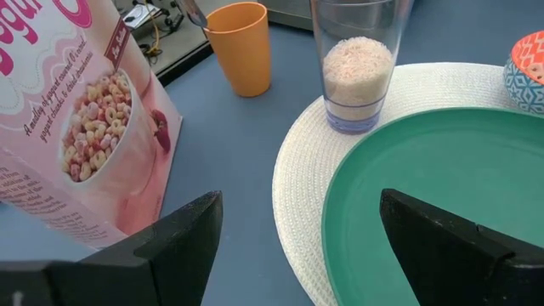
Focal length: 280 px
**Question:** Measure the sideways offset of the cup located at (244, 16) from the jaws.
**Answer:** left by 5.0 centimetres

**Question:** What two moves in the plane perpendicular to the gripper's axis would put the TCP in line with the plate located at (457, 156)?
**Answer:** right by 16.5 centimetres, then down by 3.4 centimetres

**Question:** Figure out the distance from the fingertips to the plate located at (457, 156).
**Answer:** roughly 22.6 centimetres

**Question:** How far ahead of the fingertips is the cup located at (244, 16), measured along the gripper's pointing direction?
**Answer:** roughly 30.0 centimetres

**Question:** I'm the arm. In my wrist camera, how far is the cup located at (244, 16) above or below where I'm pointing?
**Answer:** up by 10.5 centimetres

